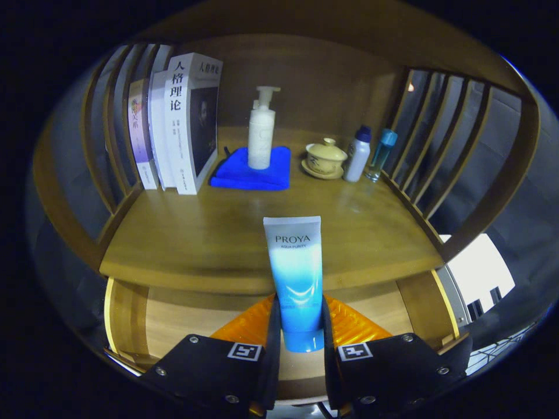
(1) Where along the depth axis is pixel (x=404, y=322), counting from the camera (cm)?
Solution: 22.9 cm, roughly.
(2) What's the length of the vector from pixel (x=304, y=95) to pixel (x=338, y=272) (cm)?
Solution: roughly 38.7 cm
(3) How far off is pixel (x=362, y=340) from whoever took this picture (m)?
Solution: It's about 0.065 m away.
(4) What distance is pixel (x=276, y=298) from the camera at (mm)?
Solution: It's about 124 mm away.
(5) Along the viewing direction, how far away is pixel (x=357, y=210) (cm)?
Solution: It's about 30.2 cm away.
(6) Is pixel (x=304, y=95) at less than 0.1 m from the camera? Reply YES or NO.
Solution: NO
